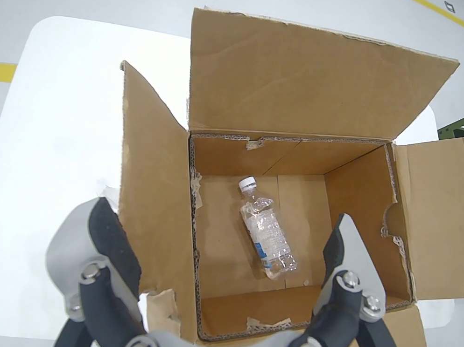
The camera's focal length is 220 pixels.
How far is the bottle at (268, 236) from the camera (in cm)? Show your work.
Actual size ≈ 18.0 cm
Edges: (246, 177), (282, 274)
Size in pixels = √((282 - 246)² + (274 - 177)²) = 103 px
Depth = focal length × actual size / size in pixels = 220 × 18.0 / 103 = 38.4 cm
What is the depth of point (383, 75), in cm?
24.0
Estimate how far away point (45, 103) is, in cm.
38.0
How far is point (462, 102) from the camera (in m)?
1.694
